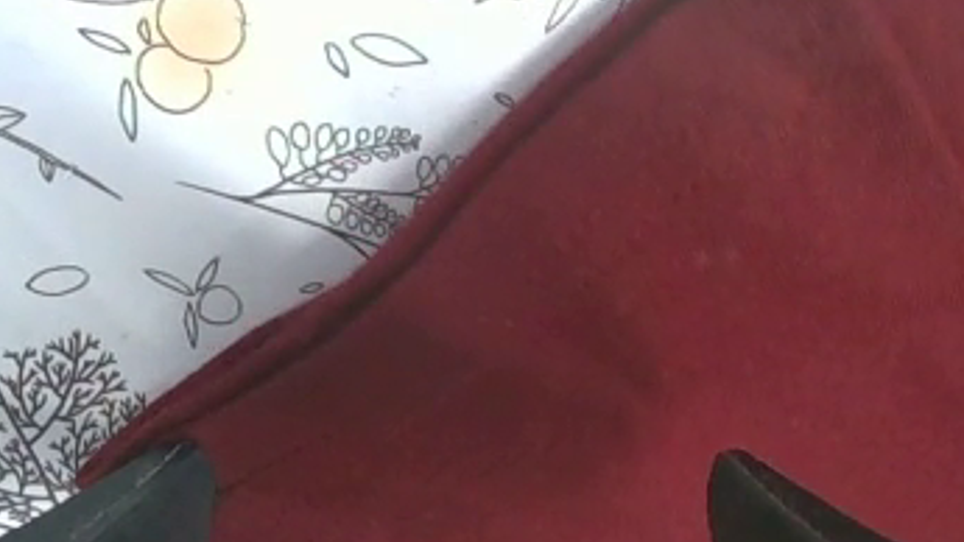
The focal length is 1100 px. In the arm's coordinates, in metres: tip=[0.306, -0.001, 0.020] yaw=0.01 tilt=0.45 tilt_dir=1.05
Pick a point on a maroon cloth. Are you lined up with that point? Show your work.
Maroon cloth: at (954, 202)
Going straight down, the gripper lands at: (432, 434)
Gap right in the image: about 0.074 m
Gap up in the image: about 0.030 m
Image right, in the arm's axes = (cos(yaw), sin(yaw)) = (cos(0.01), sin(0.01)) = (1.000, 0.010)
Image up, in the arm's axes = (-sin(yaw), cos(yaw)) = (-0.010, 1.000)
Move = gap right * image right + gap up * image up = 0.074 * (1.000, 0.010) + 0.030 * (-0.010, 1.000) = (0.074, 0.031) m
New position = tip + move = (0.306, -0.001) + (0.074, 0.031) = (0.380, 0.030) m
Length of the move = sqrt(0.074^2 + 0.031^2) = 0.080 m
Lined up (within 0.02 m)? 0.080 >= 0.02, so no
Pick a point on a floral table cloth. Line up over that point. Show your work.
Floral table cloth: at (51, 4)
Going straight down, the gripper lands at: (432, 434)
Gap right in the image: about -0.042 m
Gap up in the image: about 0.062 m
Image right, in the arm's axes = (cos(yaw), sin(yaw)) = (cos(0.01), sin(0.01)) = (1.000, 0.010)
Image up, in the arm's axes = (-sin(yaw), cos(yaw)) = (-0.010, 1.000)
Move = gap right * image right + gap up * image up = -0.042 * (1.000, 0.010) + 0.062 * (-0.010, 1.000) = (-0.043, 0.062) m
New position = tip + move = (0.306, -0.001) + (-0.043, 0.062) = (0.263, 0.061) m
Length of the move = sqrt((-0.043)^2 + 0.062^2) = 0.075 m
Lined up to begin with (within 0.02 m)? 0.075 >= 0.02, so no
